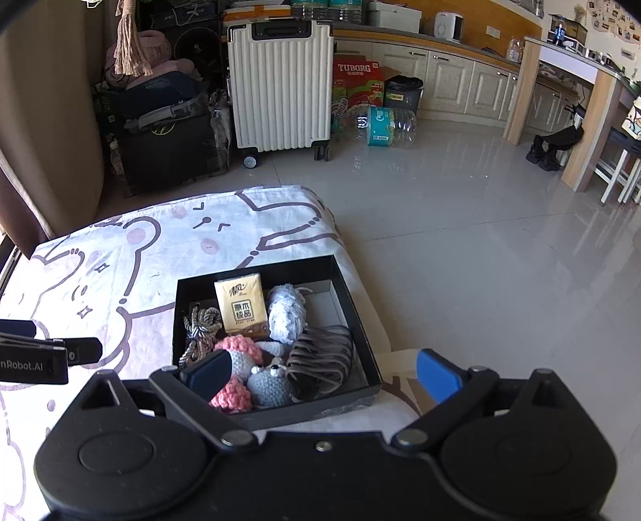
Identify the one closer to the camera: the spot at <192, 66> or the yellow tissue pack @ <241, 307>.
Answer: the yellow tissue pack @ <241, 307>
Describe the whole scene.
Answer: A black open box holding a small yellowish pack, bundled cords, a striped grey item and knitted-looking pink and grey items sits on a patterned cloth, with black gripper parts in the foreground. Behind it are a ribbed white suitcase, a pile of bags and a large clear bottle lying on a shiny floor. Cream cabinets with a countertop line the back of the room.
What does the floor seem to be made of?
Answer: It seems to be made of glossy light-coloured tiles.
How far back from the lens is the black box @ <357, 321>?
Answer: about 30.5 cm
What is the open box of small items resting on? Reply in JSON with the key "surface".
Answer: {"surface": "white patterned cloth"}
